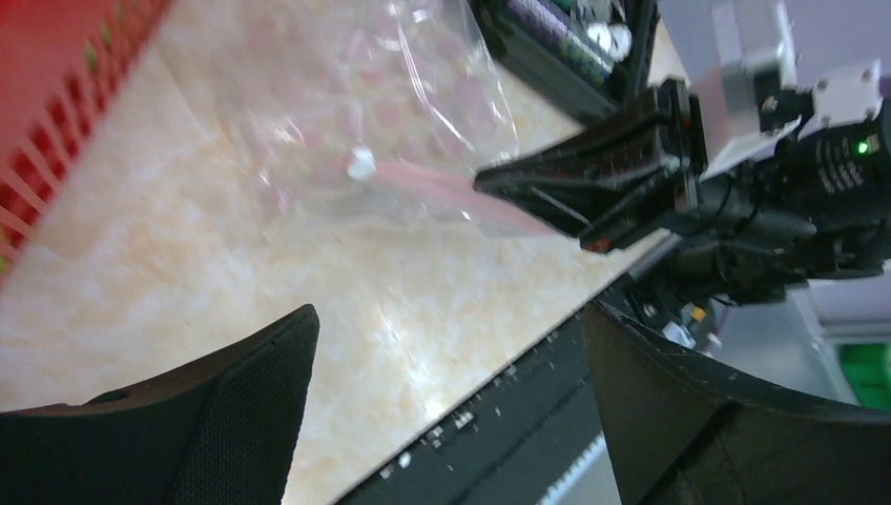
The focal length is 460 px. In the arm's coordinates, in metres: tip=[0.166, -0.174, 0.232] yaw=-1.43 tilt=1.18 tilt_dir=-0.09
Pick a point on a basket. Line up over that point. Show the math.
Basket: pixel (73, 41)
Where the gripper would land: (303, 342)
Error right in the picture ≈ -0.133 m
Error up in the picture ≈ 0.111 m
Picture right, in the arm's axes = (cos(yaw), sin(yaw)) = (cos(-1.43), sin(-1.43)) = (0.140, -0.990)
Picture up, in the arm's axes = (-sin(yaw), cos(yaw)) = (0.990, 0.140)
Move = error right × picture right + error up × picture up = -0.133 × (0.140, -0.990) + 0.111 × (0.990, 0.140) = (0.091, 0.147) m
Target = tip + move = (0.166, -0.174) + (0.091, 0.147) = (0.257, -0.027) m
Length of the move = √(0.091² + 0.147²) = 0.173 m
Lined up to begin with (within 0.02 m)? 0.173 ≥ 0.02, so no
